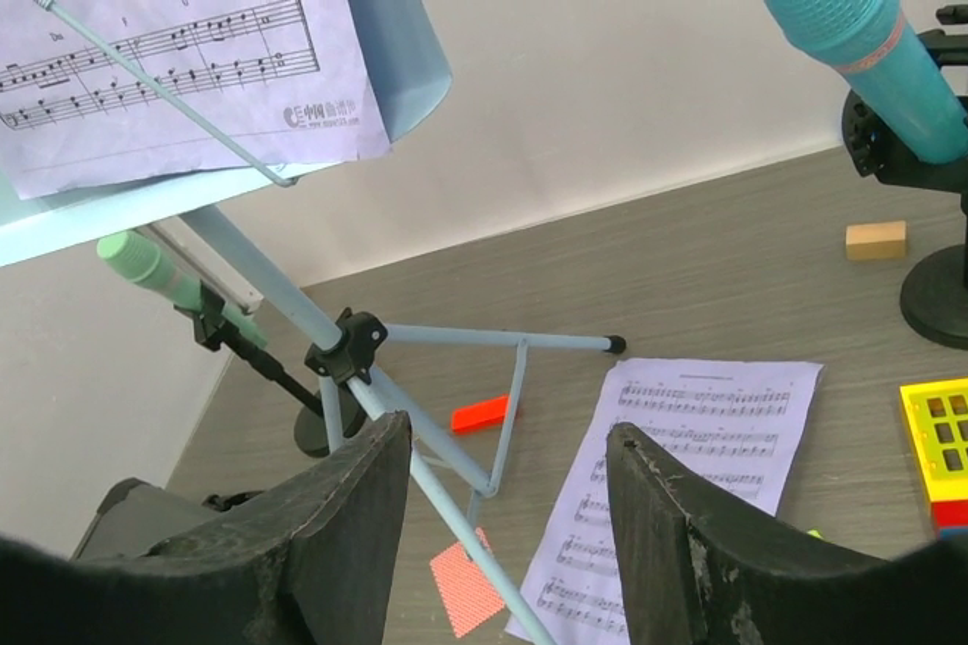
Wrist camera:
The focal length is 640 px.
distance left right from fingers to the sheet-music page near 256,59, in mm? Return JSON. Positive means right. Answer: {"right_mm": -86}
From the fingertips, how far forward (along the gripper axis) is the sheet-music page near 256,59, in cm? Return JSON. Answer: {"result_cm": 13.0}
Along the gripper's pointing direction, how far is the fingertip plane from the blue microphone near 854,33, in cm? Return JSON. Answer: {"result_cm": 19.5}
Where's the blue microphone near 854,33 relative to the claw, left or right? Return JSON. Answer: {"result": "right"}
